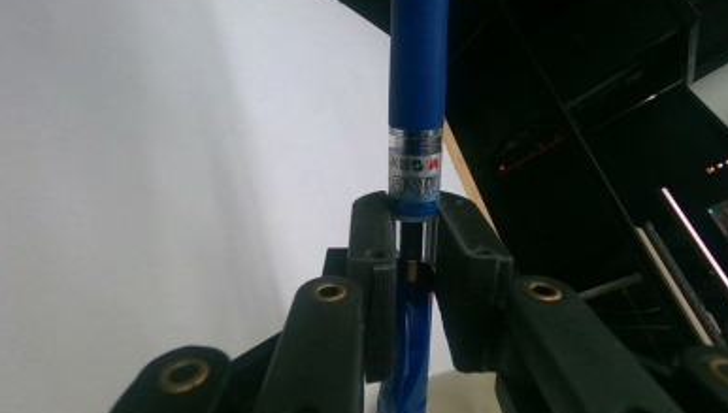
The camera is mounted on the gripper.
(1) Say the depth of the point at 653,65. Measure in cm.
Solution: 169.8 cm.
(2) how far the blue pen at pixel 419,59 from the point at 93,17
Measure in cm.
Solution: 20.4 cm.
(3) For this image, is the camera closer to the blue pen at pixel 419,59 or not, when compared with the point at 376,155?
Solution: Yes.
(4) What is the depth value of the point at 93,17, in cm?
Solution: 20.0 cm.
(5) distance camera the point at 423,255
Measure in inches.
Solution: 3.3 in.
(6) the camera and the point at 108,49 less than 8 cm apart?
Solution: No.
